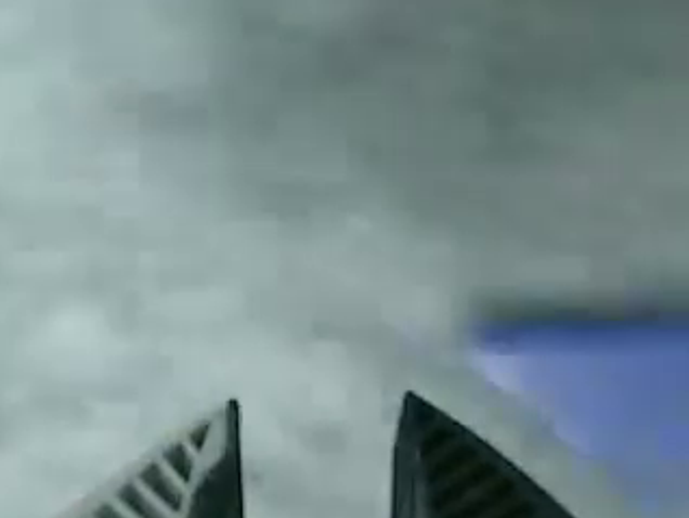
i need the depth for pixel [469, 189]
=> The camera is separated from pixel [469, 189] by 5.6in.
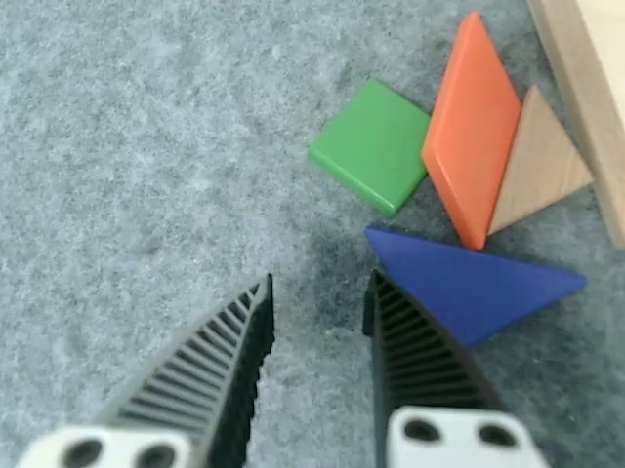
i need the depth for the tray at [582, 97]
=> The camera is separated from the tray at [582, 97] by 4.9in.
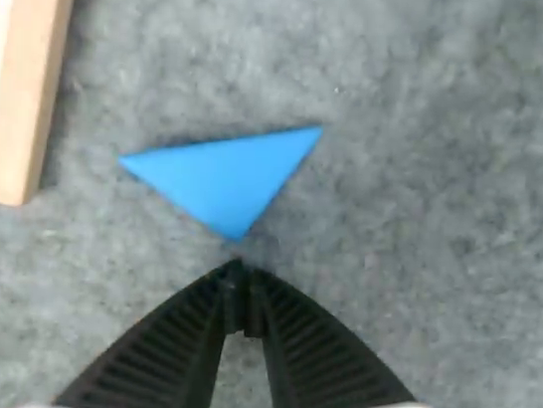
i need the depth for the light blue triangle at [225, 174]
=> The camera is separated from the light blue triangle at [225, 174] by 4.1in.
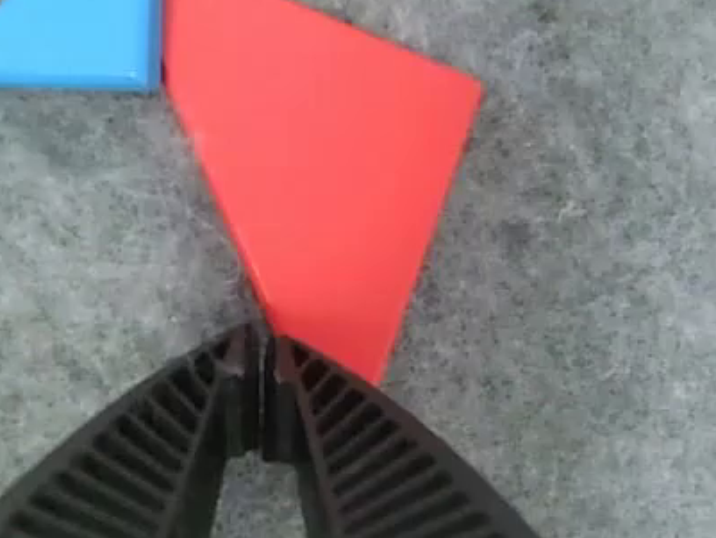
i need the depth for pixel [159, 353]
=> The camera is separated from pixel [159, 353] by 5.1in.
